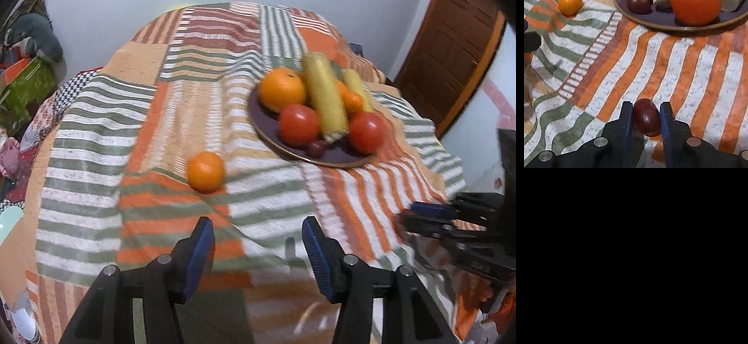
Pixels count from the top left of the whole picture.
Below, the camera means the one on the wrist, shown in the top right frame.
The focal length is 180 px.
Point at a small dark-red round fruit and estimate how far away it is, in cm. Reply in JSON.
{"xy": [646, 117], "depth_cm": 11.6}
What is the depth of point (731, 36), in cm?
16.1
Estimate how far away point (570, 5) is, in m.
0.236
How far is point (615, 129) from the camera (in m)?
0.094
